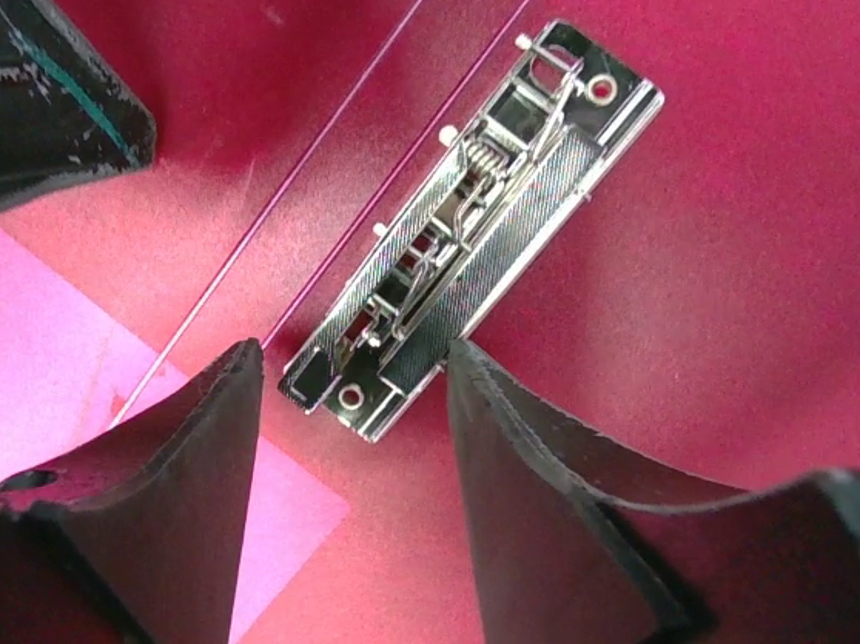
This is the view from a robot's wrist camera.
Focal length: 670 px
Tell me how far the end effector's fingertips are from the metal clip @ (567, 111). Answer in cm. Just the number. 6.9
